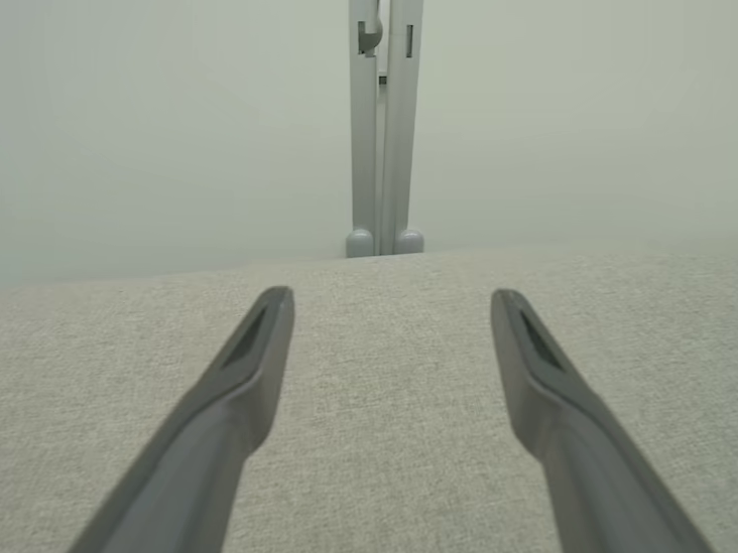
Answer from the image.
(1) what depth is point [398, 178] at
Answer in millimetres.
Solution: Approx. 649 mm.
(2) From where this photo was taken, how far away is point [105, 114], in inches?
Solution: Approx. 21.6 in.
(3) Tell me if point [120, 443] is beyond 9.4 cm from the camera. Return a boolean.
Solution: True
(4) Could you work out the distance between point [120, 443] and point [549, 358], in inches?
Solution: Approx. 7.8 in.
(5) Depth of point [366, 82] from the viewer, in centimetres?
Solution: Approx. 58.6 cm.
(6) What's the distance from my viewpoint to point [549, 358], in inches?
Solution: Approx. 3.5 in.
